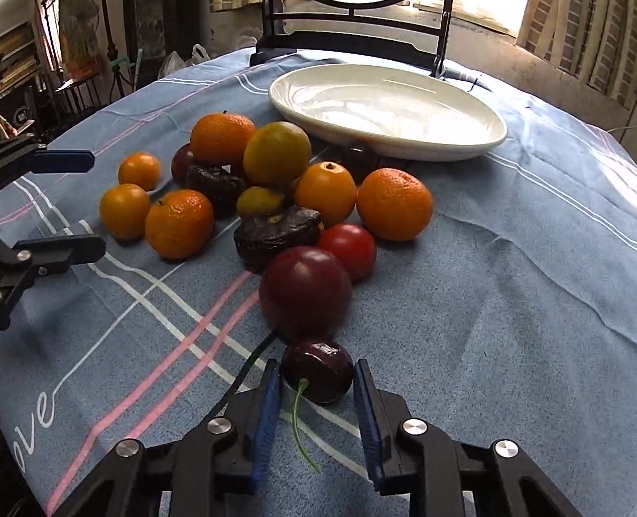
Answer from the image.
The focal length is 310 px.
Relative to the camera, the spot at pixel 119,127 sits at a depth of 33.3 cm.
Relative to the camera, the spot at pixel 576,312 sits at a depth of 14.7 cm.
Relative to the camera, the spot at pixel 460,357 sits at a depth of 13.1 cm.
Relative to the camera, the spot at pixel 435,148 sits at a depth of 20.9 cm.
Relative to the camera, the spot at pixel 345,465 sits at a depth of 9.6 cm.
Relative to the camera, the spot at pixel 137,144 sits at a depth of 27.5 cm.
